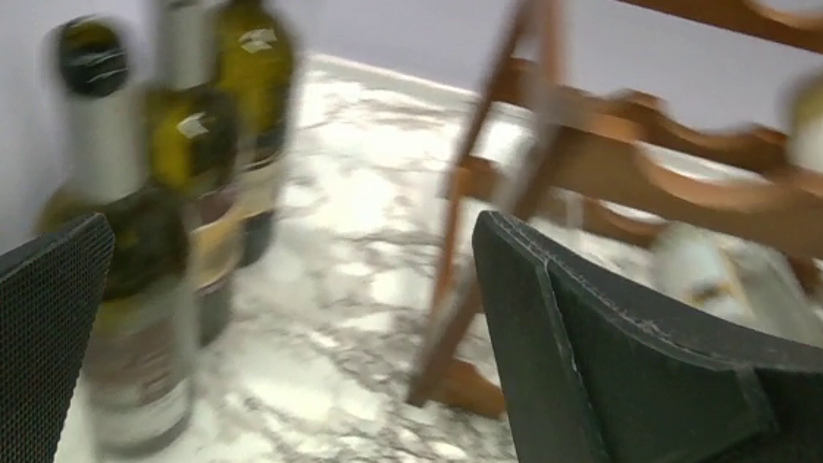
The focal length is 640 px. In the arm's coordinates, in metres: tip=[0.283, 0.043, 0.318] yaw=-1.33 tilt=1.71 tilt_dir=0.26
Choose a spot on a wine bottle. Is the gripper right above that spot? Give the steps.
Wine bottle: pixel (193, 112)
Spot straight below the gripper: below the image
Offset right in the image ≈ -0.042 m
Offset up in the image ≈ 0.144 m
Image right, in the arm's axes = (cos(yaw), sin(yaw)) = (cos(-1.33), sin(-1.33)) = (0.238, -0.971)
Image up, in the arm's axes = (-sin(yaw), cos(yaw)) = (0.971, 0.238)
Move = offset right · image right + offset up · image up = -0.042 · (0.238, -0.971) + 0.144 · (0.971, 0.238) = (0.130, 0.075) m
Goal = tip + move = (0.283, 0.043) + (0.130, 0.075) = (0.413, 0.118) m
Length of the move = √(0.130² + 0.075²) = 0.150 m
Lined up (within 0.02 m)? 0.150 ≥ 0.02, so no
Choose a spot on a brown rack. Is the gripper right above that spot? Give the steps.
Brown rack: pixel (803, 212)
Spot straight below the gripper: below the image
Offset right in the image ≈ 0.220 m
Offset up in the image ≈ 0.078 m
Image right, in the arm's axes = (cos(yaw), sin(yaw)) = (cos(-1.33), sin(-1.33)) = (0.238, -0.971)
Image up, in the arm's axes = (-sin(yaw), cos(yaw)) = (0.971, 0.238)
Move = offset right · image right + offset up · image up = 0.220 · (0.238, -0.971) + 0.078 · (0.971, 0.238) = (0.128, -0.195) m
Goal = tip + move = (0.283, 0.043) + (0.128, -0.195) = (0.411, -0.152) m
Length of the move = √(0.128² + (-0.195)²) = 0.233 m
Lined up (within 0.02 m)? 0.233 ≥ 0.02, so no
